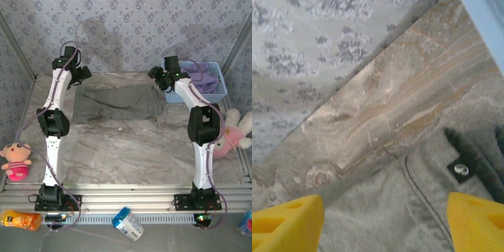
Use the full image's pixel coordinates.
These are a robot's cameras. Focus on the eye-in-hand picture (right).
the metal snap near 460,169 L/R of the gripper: Right
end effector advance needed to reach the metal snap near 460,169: 53 mm
